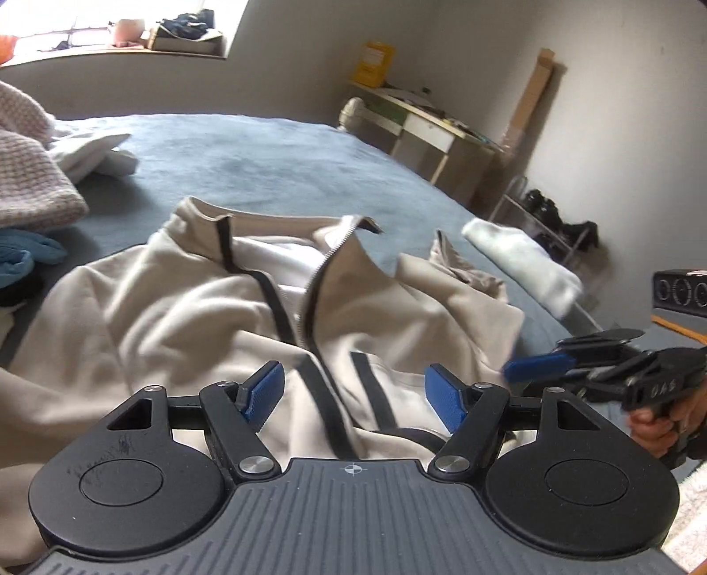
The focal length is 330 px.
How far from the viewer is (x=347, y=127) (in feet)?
3.866

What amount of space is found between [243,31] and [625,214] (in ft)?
6.777

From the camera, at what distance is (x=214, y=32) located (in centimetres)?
117.1

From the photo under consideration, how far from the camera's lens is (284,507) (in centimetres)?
4.9

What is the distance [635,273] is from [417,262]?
160.4 cm

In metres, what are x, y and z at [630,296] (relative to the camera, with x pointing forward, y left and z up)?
(1.292, -1.443, -0.026)

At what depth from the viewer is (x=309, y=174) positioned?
2.152 ft

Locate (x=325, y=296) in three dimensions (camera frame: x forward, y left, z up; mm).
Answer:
(332, 29, -5)

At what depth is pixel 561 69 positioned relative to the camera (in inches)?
49.08

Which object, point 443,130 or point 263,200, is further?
point 443,130

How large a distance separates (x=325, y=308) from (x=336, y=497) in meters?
0.277

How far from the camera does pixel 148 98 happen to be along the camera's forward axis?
3.503 ft

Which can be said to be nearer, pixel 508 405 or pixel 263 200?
pixel 508 405

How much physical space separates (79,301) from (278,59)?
5.326 feet

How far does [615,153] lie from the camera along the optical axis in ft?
3.934

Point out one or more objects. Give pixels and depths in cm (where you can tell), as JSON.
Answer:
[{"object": "desk", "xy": [424, 128], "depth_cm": 143.4}, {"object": "checked knit sweater", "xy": [31, 190]}, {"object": "beige zip jacket", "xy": [177, 301], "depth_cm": 27.2}, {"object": "blue-grey bed cover", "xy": [265, 164], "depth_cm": 61.9}, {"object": "blue garment", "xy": [22, 259]}]

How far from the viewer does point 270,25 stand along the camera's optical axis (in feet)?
3.843

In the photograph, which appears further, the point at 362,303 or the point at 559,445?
the point at 362,303
